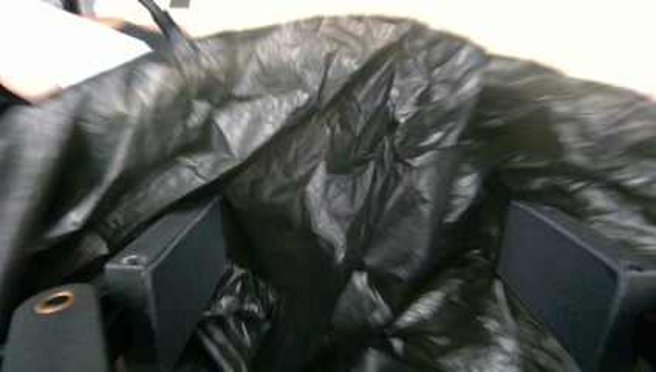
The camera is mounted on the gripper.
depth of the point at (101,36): 16.2 cm
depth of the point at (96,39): 16.1 cm
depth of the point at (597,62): 32.4 cm
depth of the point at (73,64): 15.5 cm
